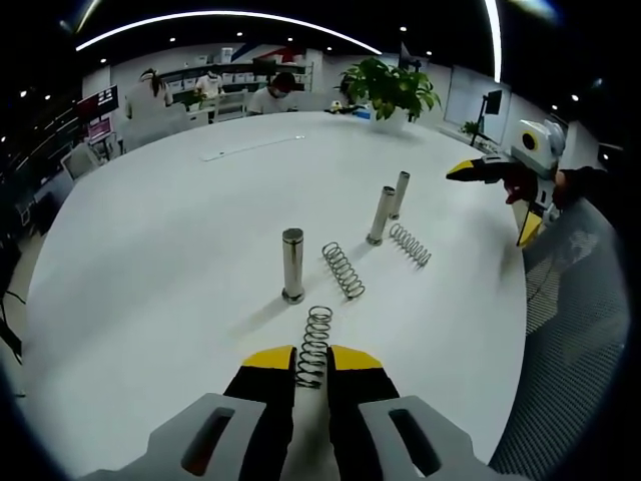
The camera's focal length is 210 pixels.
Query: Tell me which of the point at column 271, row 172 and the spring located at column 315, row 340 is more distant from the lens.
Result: the point at column 271, row 172
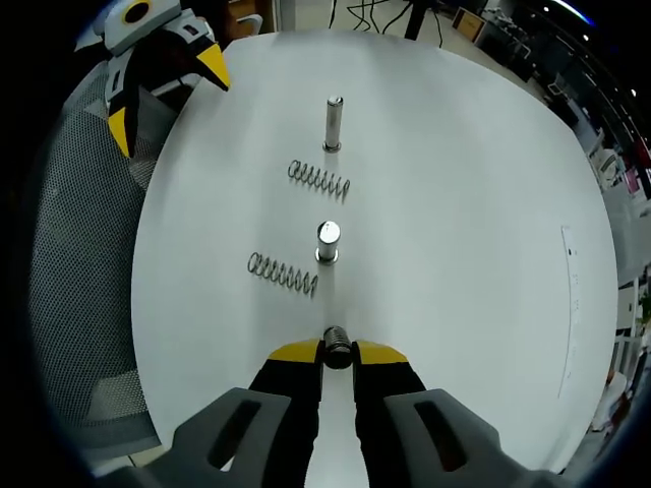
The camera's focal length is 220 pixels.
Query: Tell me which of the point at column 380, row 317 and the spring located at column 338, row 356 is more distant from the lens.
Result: the point at column 380, row 317
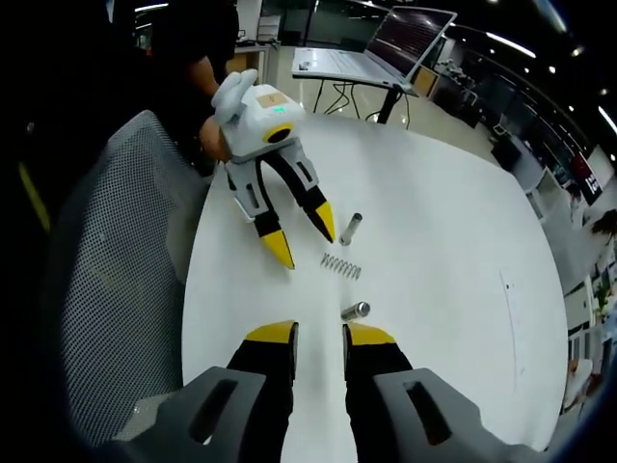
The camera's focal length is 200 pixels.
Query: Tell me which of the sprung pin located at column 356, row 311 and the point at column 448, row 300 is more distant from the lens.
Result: the point at column 448, row 300
